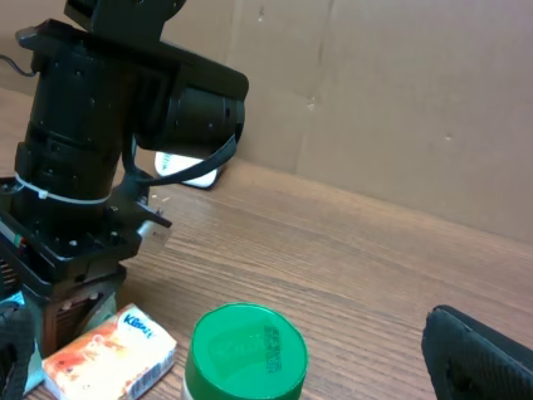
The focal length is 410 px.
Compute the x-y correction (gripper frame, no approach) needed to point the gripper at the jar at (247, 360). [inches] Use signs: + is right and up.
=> 0.3, -4.2
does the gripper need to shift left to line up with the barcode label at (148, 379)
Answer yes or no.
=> Yes
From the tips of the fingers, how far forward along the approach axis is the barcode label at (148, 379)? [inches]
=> 4.6
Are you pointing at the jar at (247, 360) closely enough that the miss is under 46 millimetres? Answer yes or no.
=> No
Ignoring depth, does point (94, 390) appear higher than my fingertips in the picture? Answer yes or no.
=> No
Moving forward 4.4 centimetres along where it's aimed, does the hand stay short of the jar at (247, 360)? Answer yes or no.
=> Yes
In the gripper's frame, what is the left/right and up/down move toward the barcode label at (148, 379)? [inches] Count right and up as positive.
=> -2.2, -6.5
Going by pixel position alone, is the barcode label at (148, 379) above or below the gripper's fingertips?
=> Below
